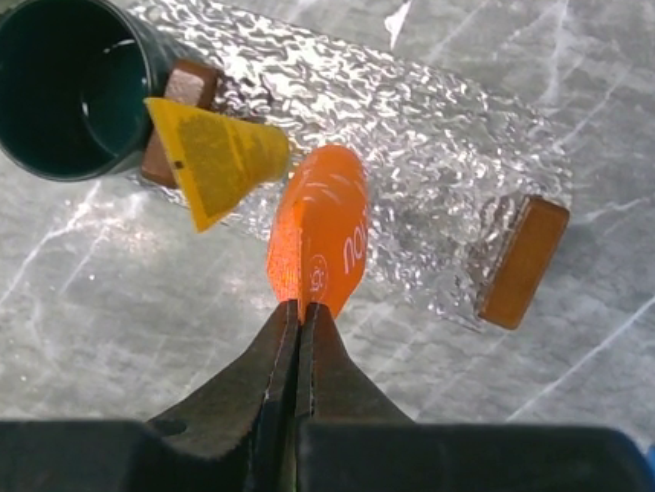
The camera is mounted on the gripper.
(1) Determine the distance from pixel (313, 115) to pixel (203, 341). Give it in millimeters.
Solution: 156mm.
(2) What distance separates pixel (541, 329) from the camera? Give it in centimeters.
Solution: 34.7cm.
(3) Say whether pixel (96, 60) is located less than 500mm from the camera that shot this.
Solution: Yes.
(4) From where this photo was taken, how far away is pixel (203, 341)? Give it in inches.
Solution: 15.0in.
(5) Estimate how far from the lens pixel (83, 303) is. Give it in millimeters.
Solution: 389mm.
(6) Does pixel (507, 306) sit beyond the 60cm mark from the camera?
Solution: No.
